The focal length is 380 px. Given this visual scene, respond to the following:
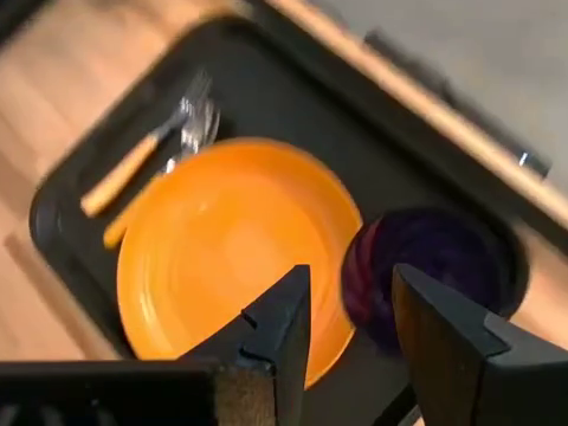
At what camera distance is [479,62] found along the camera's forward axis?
125.6 centimetres

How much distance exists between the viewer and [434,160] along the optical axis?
14.23 inches

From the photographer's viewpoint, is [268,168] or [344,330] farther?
[268,168]

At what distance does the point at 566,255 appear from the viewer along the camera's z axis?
32.2cm

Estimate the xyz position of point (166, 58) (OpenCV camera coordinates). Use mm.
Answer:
(-136, -180, 459)

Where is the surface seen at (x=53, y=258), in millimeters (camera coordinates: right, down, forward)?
(-256, 51, 451)

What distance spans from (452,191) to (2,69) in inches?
23.57

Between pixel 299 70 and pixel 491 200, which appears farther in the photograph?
pixel 299 70

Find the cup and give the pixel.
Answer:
(445, 249)

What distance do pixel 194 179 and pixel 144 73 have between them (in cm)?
15.0

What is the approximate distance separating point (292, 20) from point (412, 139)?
19.6 cm

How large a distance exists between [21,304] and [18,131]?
0.720 ft

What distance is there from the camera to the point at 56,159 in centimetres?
49.6

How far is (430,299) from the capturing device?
0.08 m

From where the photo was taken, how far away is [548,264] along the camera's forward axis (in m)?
0.33

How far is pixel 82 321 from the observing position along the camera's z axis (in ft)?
1.45

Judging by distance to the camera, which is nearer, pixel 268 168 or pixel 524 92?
pixel 268 168

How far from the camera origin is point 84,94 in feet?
1.66
